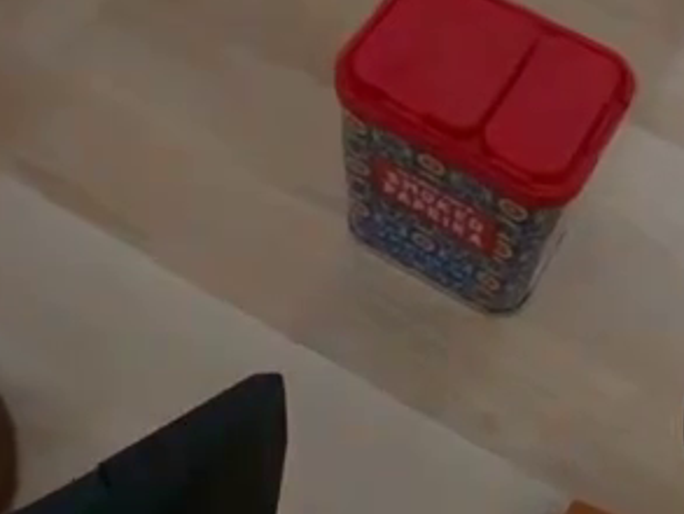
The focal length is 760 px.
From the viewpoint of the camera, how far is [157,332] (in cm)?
24.5

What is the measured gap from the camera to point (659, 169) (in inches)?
10.32

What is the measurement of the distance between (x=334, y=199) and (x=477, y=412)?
86 mm

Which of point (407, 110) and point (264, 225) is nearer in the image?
point (407, 110)

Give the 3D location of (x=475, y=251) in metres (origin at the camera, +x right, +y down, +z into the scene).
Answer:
(0.038, -0.002, 0.213)

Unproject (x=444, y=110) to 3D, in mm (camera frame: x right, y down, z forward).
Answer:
(24, -34, 178)

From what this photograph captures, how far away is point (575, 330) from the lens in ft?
0.784

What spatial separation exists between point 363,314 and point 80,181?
107 mm

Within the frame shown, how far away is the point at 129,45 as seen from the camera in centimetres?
29.2

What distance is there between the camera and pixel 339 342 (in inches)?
9.49

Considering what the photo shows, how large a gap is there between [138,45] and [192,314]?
11.0 cm

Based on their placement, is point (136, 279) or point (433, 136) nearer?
point (433, 136)

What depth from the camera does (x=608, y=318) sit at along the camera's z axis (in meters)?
0.240

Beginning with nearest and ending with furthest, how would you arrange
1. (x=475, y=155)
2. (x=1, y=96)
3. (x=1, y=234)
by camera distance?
(x=475, y=155), (x=1, y=234), (x=1, y=96)

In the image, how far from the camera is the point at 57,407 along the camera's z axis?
0.236 metres

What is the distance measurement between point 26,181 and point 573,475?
20.3cm

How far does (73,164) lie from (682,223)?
8.29 inches

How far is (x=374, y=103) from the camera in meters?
0.183

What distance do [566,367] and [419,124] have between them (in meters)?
0.100

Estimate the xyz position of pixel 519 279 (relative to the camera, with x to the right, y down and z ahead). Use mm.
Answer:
(52, 6, 218)

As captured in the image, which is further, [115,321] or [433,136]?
[115,321]

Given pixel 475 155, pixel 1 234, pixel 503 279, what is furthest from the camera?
pixel 1 234

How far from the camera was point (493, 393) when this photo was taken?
23.2cm
